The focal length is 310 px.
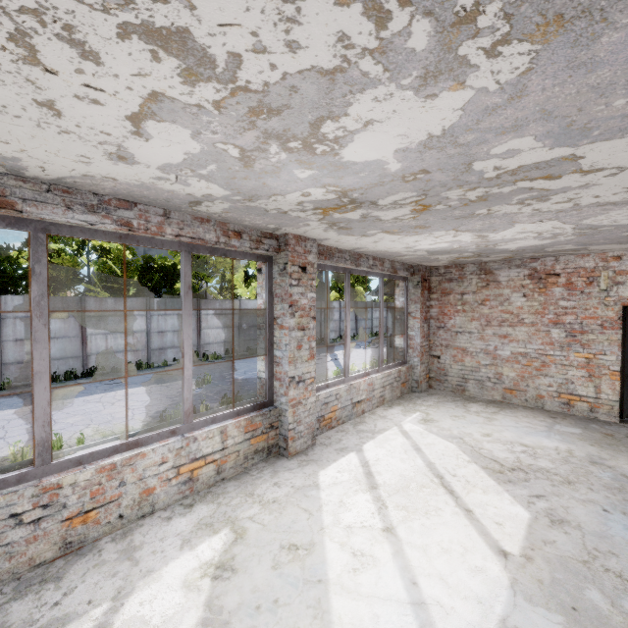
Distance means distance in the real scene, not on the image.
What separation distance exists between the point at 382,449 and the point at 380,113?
445 cm

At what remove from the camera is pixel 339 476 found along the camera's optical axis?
4020 millimetres

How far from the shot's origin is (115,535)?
117 inches

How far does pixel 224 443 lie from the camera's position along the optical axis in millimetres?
3908

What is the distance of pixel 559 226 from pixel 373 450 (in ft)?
13.0

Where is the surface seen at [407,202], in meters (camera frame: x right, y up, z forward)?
(0.92, 1.10, 3.10)

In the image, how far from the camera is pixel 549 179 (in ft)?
8.23

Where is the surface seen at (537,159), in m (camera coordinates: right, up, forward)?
(1.54, 1.07, 2.17)

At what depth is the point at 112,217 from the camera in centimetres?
295

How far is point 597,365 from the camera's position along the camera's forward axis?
6074mm

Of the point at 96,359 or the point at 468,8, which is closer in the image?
the point at 468,8

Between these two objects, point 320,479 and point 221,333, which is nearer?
point 320,479

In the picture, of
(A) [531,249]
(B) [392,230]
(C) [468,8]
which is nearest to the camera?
(C) [468,8]

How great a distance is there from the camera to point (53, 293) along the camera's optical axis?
650 inches

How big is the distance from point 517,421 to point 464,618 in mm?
4673

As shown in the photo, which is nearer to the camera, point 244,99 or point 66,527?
point 244,99

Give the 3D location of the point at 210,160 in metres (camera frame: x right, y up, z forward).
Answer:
(-0.73, 1.08, 2.20)

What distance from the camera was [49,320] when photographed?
46.3 feet

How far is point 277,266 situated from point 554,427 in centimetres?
570

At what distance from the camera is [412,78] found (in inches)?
55.0

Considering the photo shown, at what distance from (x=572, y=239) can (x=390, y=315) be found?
543cm

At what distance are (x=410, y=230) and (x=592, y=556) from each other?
3.75m

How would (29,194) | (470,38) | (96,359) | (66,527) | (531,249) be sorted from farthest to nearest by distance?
(96,359) > (531,249) > (66,527) > (29,194) > (470,38)
